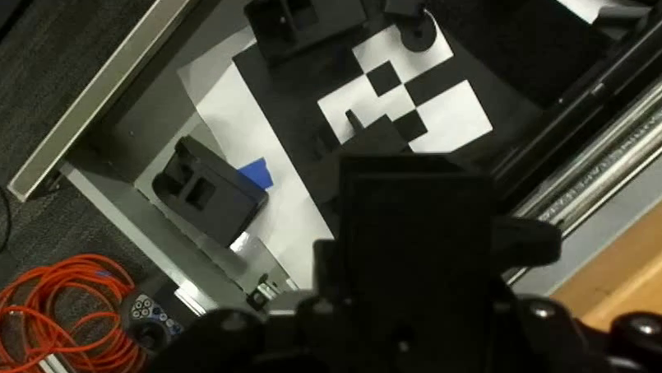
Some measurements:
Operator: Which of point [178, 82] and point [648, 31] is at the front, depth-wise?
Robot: Point [648, 31].
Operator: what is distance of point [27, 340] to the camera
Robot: 1.29 m.
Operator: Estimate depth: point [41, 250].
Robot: 1.27 m.
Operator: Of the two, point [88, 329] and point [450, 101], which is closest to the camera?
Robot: Point [450, 101].
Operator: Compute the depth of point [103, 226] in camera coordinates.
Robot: 1.26 m.
